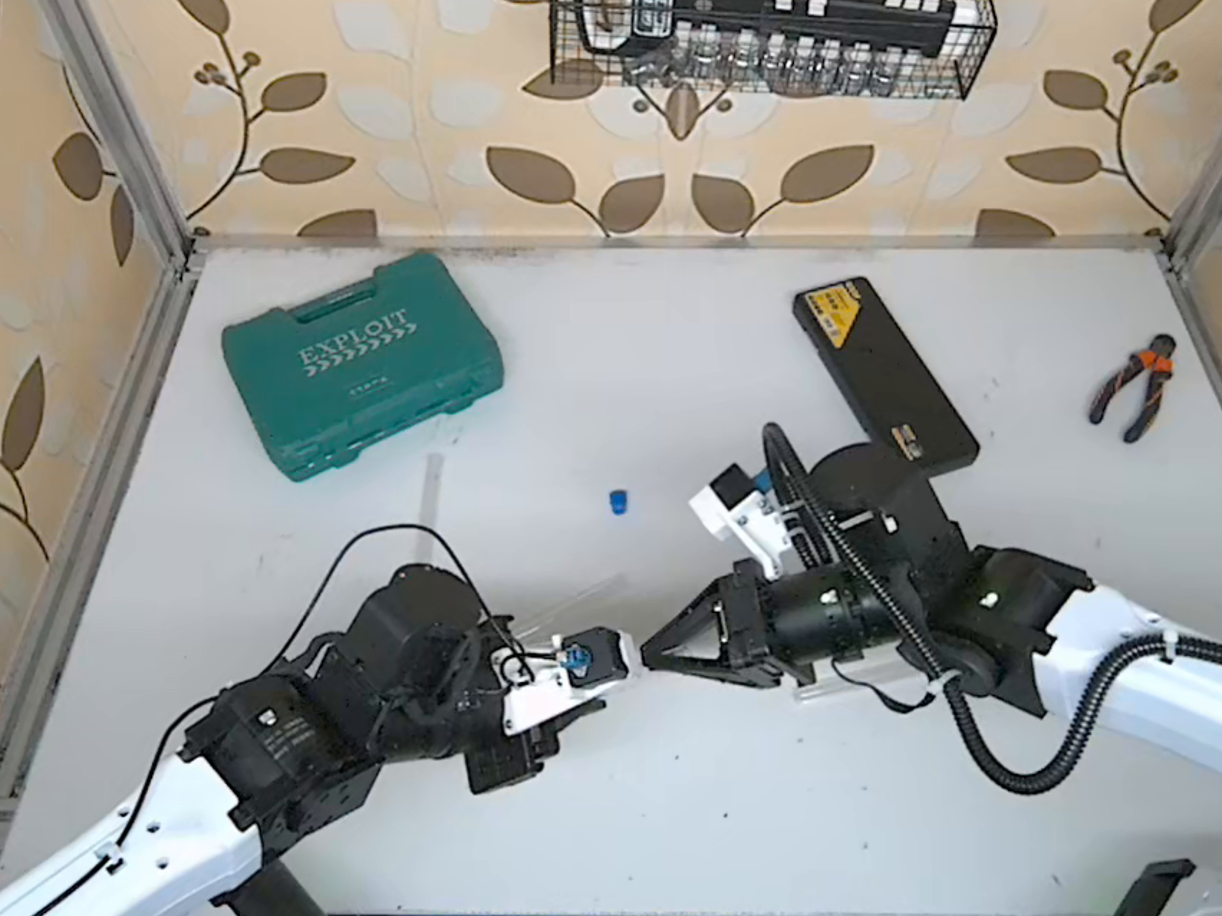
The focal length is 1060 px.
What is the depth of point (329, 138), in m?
1.15
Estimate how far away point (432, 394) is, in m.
1.04
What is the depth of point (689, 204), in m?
1.23
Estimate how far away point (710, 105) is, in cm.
112.3
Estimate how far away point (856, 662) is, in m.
0.67
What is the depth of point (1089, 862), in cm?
81.9
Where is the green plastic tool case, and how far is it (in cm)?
(326, 376), 104.8 cm
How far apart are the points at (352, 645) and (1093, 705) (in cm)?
39.0
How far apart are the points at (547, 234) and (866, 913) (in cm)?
77.2
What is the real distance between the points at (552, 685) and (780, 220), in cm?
73.9
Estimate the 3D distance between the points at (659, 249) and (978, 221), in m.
0.38
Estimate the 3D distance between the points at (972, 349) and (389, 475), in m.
0.62
